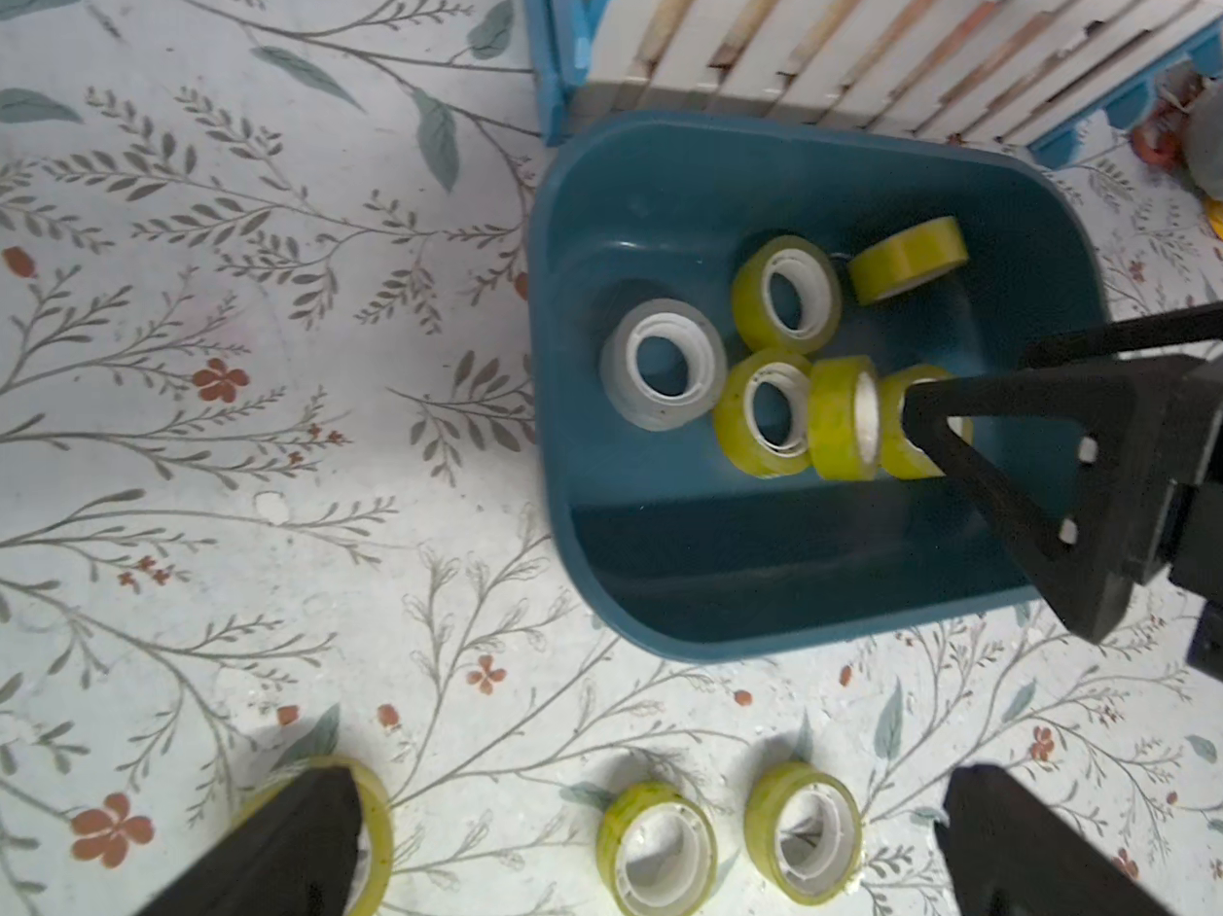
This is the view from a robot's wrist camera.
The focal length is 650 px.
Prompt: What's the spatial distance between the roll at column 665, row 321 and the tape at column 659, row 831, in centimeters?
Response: 18 cm

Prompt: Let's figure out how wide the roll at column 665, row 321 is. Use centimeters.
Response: 5 cm

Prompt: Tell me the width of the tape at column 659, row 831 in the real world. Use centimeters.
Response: 4 cm

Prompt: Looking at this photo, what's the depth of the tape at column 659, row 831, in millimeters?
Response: 243 mm

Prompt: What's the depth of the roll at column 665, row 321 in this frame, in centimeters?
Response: 26 cm

